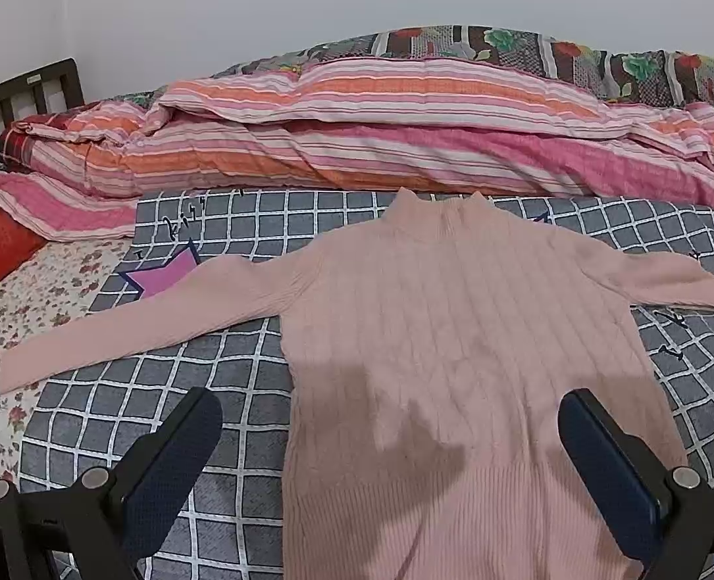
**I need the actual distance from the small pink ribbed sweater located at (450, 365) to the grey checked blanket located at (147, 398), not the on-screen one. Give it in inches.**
Close to 10.9 in.

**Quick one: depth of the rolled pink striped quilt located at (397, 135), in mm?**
It's roughly 553 mm from the lens.

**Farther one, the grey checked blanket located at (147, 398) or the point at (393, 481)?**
That would be the grey checked blanket located at (147, 398).

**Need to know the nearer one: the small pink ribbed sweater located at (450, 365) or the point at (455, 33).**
Closer: the small pink ribbed sweater located at (450, 365)

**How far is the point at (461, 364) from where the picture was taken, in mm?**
It's roughly 338 mm from the lens.

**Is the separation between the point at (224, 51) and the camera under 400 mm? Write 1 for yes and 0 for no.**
0

